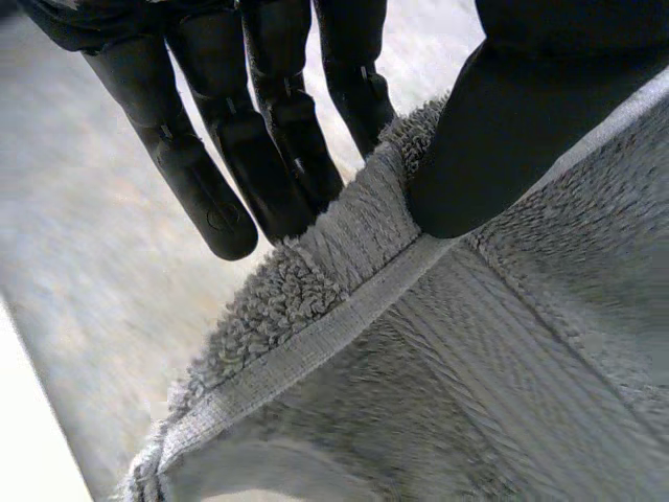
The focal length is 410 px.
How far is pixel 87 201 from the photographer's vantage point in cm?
56.5

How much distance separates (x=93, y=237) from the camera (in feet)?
1.799

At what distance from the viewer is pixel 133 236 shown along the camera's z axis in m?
0.555

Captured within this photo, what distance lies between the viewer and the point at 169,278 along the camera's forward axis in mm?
539

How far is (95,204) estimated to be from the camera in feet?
1.854

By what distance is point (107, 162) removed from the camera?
589 mm

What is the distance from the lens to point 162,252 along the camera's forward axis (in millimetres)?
551

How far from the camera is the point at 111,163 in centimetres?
58.9

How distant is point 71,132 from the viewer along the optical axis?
0.599 m
